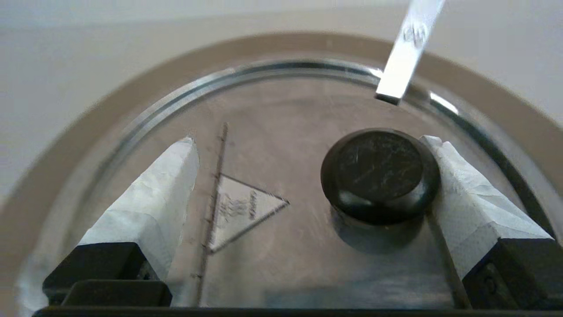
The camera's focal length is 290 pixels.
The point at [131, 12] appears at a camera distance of 26.9cm.
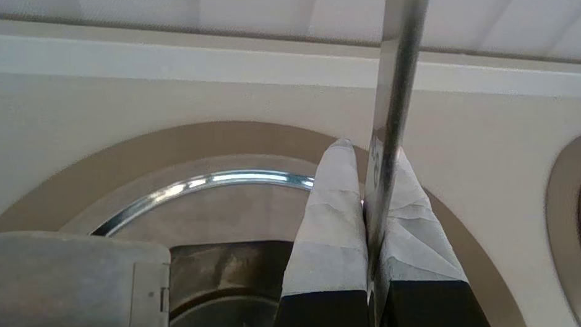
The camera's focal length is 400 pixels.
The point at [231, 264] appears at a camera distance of 23.6cm.
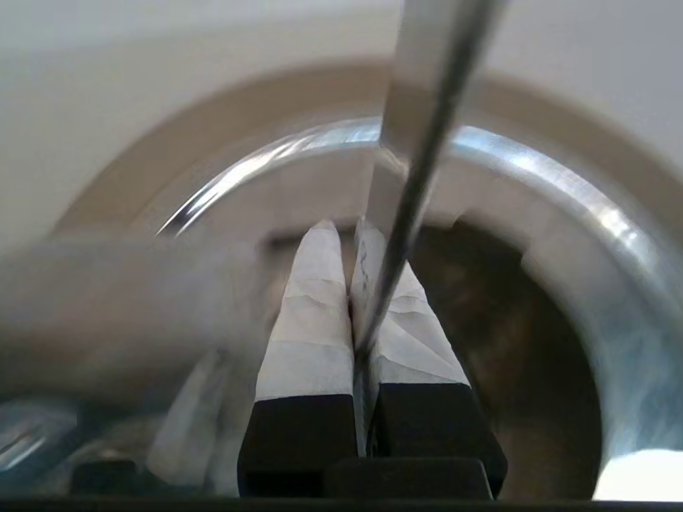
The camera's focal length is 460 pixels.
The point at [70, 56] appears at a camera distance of 24.1cm.
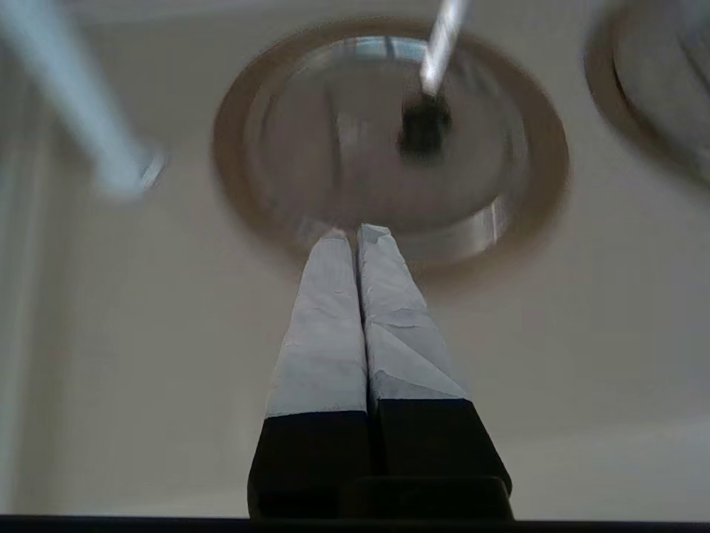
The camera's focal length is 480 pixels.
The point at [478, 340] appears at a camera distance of 36.9cm.
